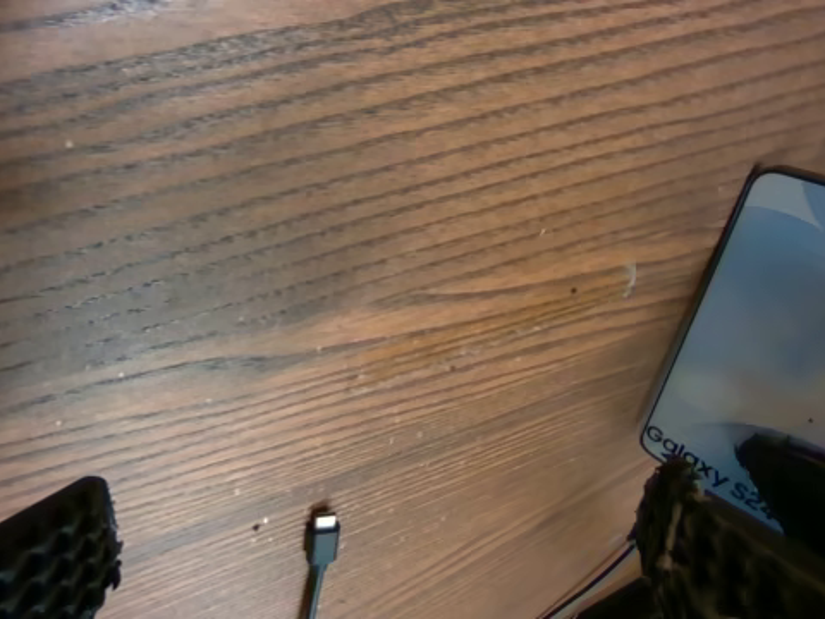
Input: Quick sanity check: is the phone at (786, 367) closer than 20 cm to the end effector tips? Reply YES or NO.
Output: NO
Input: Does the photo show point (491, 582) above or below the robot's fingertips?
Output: below
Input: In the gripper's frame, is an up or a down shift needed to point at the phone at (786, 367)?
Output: down
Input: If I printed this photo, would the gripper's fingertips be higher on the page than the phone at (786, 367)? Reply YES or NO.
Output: NO
